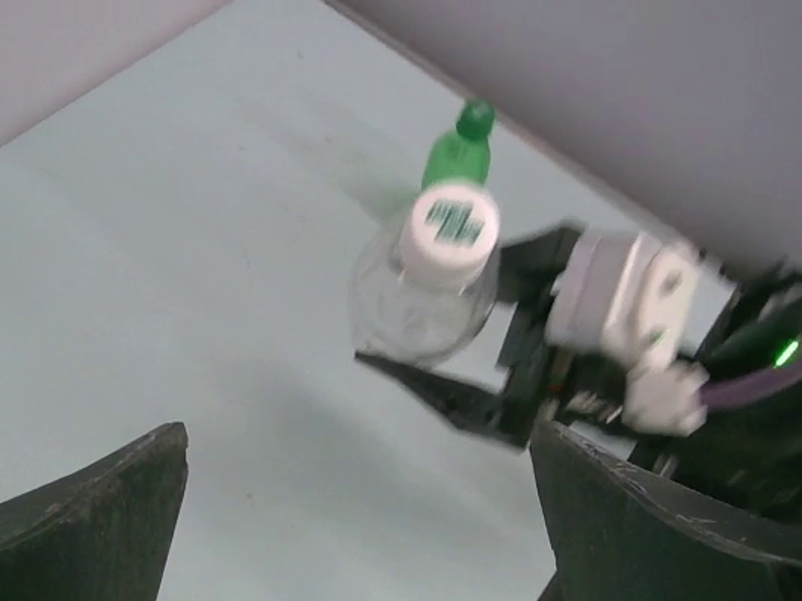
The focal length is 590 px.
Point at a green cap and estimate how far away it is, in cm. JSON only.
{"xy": [476, 120], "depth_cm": 50.0}
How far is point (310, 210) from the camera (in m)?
0.635
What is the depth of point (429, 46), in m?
0.788
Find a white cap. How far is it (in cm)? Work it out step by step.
Pixel: (449, 234)
Edges: (437, 288), (461, 183)
Apparent span = √((461 − 437)² + (288 − 183)²) = 108 px
Real span ≈ 3.5 cm
Distance from the camera = focal length × real span / apparent span = 590 × 3.5 / 108 = 19.1 cm
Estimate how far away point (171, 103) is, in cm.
66.8
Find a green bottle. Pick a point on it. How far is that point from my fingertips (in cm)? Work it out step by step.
Where the fingertips would meet: pixel (358, 437), depth ≈ 14.9 cm
Green bottle: pixel (459, 154), depth ≈ 53.7 cm
Ahead = object depth − fingertip depth = 53.7 − 14.9 = 38.8 cm
Right of the fingertips ≈ 8.7 cm
Down from the fingertips ≈ -21.1 cm
Total distance = √(ahead² + right² + down²) = √(38.8² + 8.7² + (-21.1)²) = 45.0 cm
